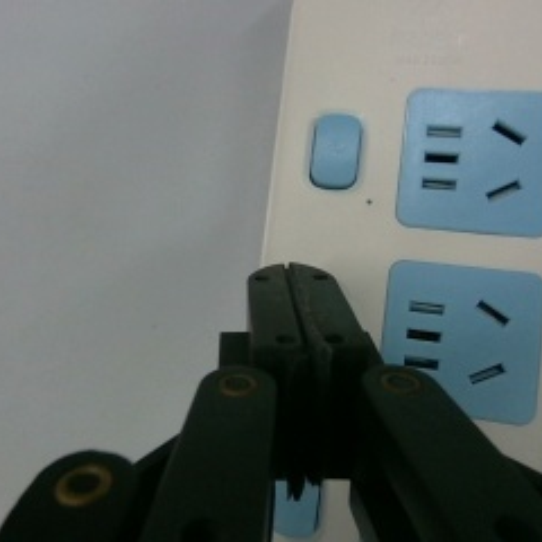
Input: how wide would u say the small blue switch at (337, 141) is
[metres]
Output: Approx. 0.011 metres
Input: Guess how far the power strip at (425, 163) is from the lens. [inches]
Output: Approx. 4.6 inches
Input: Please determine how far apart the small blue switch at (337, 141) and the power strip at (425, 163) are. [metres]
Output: Approx. 0.022 metres
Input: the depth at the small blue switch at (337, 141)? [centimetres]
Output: Approx. 12.0 centimetres
